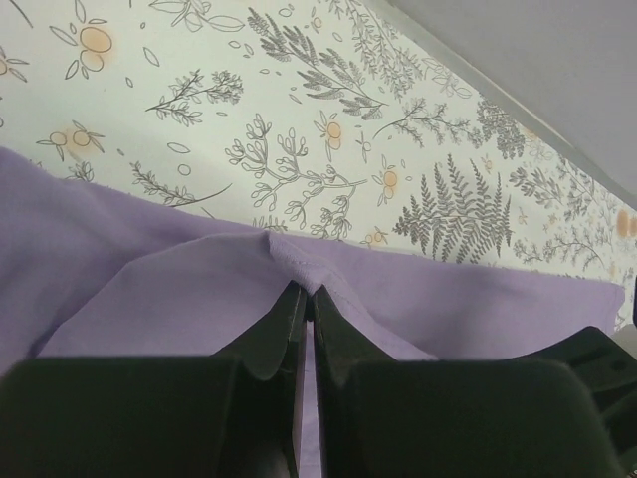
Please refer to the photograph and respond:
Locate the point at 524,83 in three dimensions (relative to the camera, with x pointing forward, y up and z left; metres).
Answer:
(0.358, 0.148, -0.198)

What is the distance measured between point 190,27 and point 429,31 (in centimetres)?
19.5

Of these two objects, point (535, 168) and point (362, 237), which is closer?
point (362, 237)

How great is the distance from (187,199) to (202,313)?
5.9 cm

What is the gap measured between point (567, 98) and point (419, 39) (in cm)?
17.5

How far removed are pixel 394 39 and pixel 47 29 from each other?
0.215m

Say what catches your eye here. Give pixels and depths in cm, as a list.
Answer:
- cloth (149, 289): 18.3 cm

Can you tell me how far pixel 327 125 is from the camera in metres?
0.250

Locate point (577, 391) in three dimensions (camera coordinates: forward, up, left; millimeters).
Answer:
(31, -12, -22)

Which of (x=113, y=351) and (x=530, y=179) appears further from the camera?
(x=530, y=179)

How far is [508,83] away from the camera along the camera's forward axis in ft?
1.172

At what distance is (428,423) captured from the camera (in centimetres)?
3.0

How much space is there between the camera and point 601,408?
0.217 m

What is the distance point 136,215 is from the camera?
18.1 centimetres

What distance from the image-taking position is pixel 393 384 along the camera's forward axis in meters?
0.032

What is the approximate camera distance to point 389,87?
27.9cm

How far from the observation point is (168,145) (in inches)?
7.74

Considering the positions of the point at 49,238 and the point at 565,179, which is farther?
the point at 565,179
